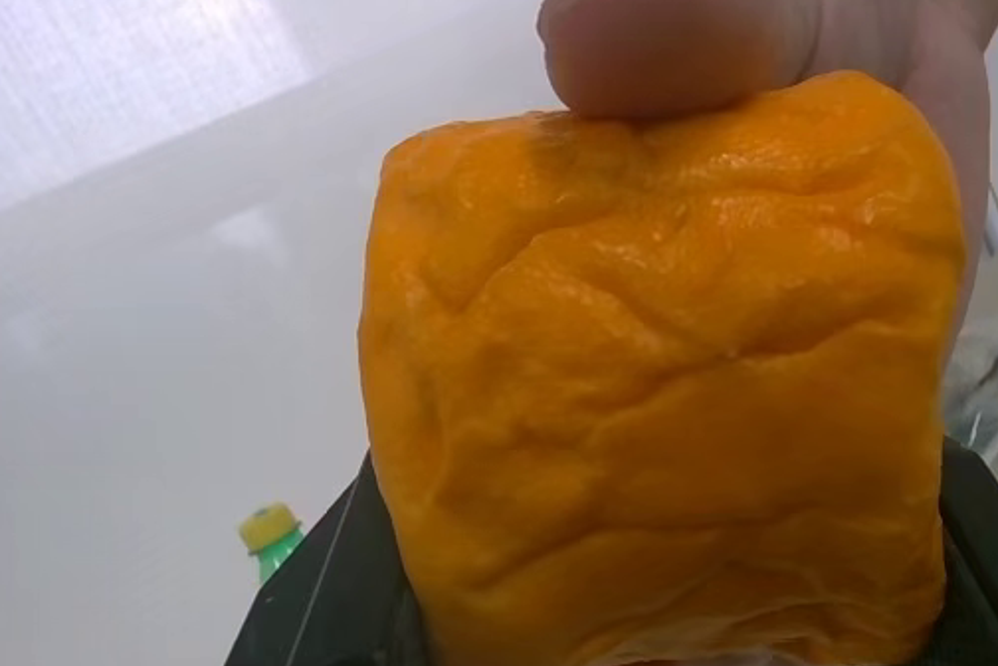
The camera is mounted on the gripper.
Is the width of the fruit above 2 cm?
yes
